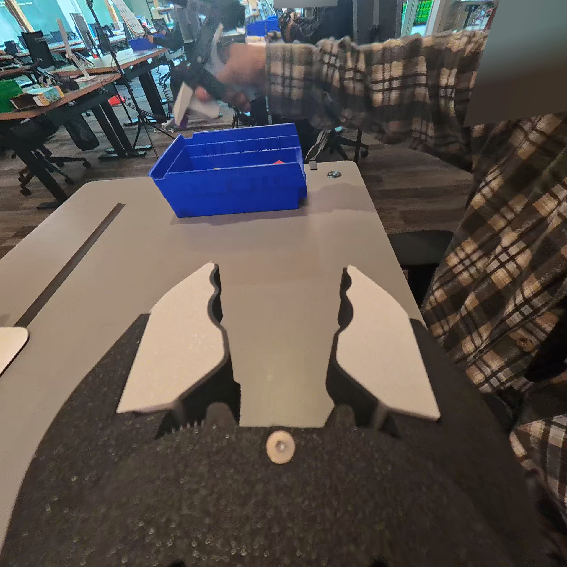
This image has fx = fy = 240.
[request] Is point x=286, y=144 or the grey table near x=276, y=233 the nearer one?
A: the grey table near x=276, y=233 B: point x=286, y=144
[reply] A
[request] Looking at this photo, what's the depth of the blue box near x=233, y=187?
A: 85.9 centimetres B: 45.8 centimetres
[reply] B
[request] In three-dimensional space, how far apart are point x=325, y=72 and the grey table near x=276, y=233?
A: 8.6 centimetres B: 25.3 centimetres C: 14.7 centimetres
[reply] B
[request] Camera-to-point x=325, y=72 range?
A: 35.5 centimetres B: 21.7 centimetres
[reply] A
